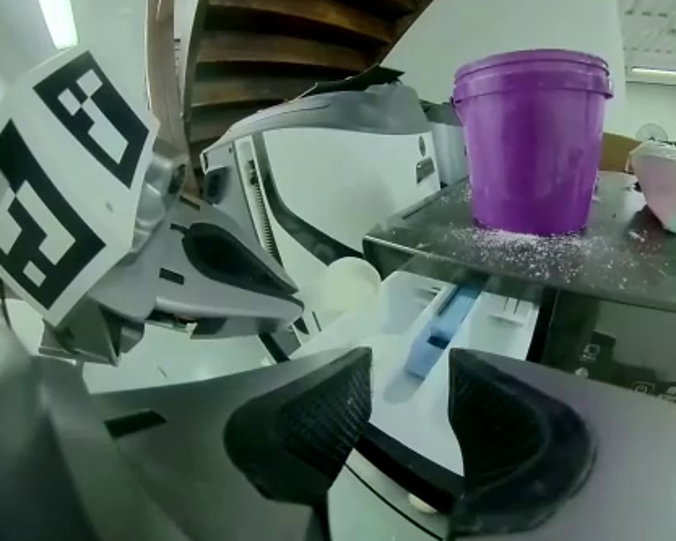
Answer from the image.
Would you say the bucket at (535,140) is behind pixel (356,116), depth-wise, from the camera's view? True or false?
false
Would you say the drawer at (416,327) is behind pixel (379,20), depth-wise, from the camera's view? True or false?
false
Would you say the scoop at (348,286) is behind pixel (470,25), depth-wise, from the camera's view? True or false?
false
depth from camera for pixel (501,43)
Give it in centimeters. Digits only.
78.5
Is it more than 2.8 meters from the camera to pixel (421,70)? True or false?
false
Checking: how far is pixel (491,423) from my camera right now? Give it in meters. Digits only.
0.072
